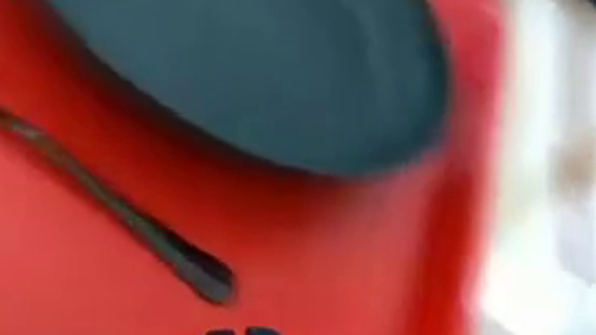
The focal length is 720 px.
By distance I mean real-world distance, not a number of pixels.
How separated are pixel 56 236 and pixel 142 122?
0.070 meters

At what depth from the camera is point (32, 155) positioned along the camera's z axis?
244 millimetres

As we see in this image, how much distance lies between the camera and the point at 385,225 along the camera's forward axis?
347mm

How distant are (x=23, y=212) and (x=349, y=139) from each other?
0.536ft

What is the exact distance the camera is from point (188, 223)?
272 millimetres

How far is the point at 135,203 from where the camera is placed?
26.1cm

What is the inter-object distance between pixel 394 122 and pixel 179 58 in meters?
0.113

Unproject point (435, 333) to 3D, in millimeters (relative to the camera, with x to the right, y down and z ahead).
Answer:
(57, 71, 311)

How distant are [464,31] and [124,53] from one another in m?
0.271

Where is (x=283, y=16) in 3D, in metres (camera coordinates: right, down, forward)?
(-0.009, -0.076, 0.376)

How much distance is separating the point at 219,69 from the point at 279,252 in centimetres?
8.8

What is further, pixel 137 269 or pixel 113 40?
pixel 113 40

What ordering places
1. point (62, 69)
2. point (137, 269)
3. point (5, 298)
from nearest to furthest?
point (5, 298) < point (137, 269) < point (62, 69)

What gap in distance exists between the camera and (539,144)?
0.489 m

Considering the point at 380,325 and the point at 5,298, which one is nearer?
the point at 5,298

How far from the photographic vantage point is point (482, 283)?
14.49 inches

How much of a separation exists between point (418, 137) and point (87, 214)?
0.167m

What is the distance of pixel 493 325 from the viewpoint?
35.5 centimetres

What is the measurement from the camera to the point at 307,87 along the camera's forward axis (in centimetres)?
35.4

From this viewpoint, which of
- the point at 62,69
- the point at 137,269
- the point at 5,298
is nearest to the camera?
the point at 5,298

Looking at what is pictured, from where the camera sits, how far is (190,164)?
29.0cm

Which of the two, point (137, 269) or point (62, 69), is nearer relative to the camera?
point (137, 269)

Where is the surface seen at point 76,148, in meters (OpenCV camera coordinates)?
(-0.083, -0.007, 0.258)
